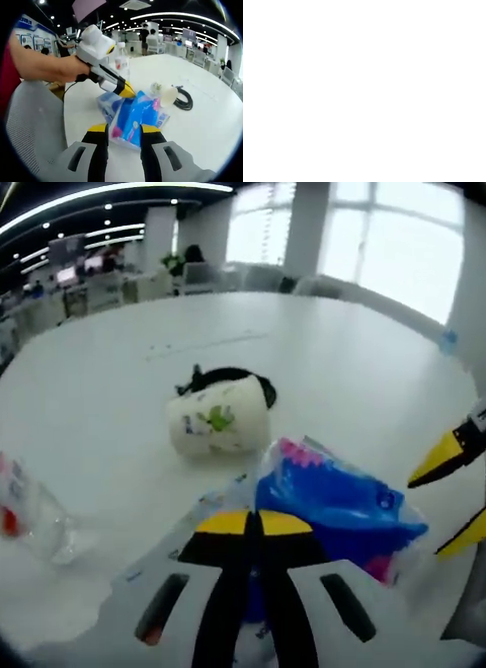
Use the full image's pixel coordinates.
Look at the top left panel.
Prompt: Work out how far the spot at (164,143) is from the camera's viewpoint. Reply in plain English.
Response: Looking through the camera, the spot at (164,143) is about 2.3 in away.

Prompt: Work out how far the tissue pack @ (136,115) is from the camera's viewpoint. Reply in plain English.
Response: Looking through the camera, the tissue pack @ (136,115) is about 6.4 in away.

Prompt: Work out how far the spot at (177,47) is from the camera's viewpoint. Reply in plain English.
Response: Looking through the camera, the spot at (177,47) is about 95.6 in away.

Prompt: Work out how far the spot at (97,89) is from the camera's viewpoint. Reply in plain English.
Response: Looking through the camera, the spot at (97,89) is about 13.1 in away.

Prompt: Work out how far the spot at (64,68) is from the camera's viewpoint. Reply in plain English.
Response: Looking through the camera, the spot at (64,68) is about 5.0 in away.

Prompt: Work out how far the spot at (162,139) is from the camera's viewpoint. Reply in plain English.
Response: Looking through the camera, the spot at (162,139) is about 2.6 in away.

